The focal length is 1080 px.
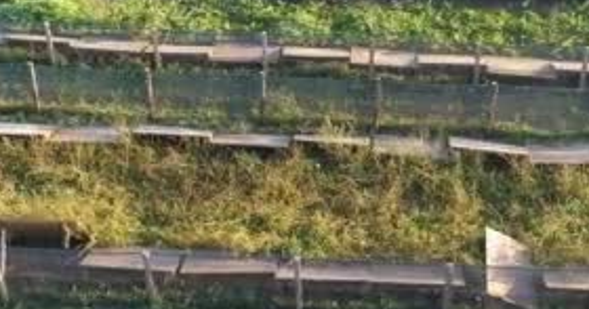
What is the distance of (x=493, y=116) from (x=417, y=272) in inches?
125

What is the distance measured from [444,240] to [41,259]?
454 cm

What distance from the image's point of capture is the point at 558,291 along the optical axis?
36.9ft

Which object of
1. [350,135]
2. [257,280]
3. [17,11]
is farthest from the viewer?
[17,11]

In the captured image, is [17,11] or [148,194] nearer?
[148,194]

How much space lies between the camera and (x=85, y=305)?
11.8 m

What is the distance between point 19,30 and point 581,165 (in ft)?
26.7

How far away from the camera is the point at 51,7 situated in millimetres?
16617

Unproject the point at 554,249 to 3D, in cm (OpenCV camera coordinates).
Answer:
(300, 109, 1241)

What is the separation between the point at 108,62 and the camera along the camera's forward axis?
15430 mm

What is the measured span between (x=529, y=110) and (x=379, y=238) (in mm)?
2816

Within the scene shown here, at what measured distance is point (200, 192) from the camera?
13285 millimetres

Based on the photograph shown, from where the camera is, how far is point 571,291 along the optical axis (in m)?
11.3

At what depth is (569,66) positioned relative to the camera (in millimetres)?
14657

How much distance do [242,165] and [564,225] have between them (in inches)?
156

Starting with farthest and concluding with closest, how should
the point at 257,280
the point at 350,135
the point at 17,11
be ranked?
the point at 17,11 → the point at 350,135 → the point at 257,280

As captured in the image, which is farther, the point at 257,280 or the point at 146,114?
the point at 146,114

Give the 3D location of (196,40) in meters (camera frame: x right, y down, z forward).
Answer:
(-1.40, -1.63, 15.54)

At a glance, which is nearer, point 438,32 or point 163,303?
point 163,303

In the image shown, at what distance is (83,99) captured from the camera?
14.6 metres

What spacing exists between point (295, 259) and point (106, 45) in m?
5.56

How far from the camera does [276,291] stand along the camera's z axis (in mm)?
11689

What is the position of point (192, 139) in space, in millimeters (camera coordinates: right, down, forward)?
(-1291, -188, 13761)
